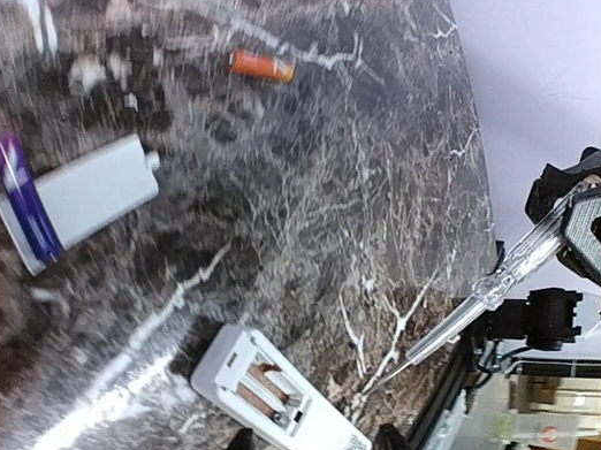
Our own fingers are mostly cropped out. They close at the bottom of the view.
To land the fingertips on the purple battery at pixel [7, 152], translate the gripper 96 mm to the left, 71 mm up and 35 mm forward.
To aim directly at the orange battery at pixel [242, 62], the end effector must shift, in its own camera frame, up.
To be level with the orange battery at pixel [242, 62], the gripper must still advance 134 mm.
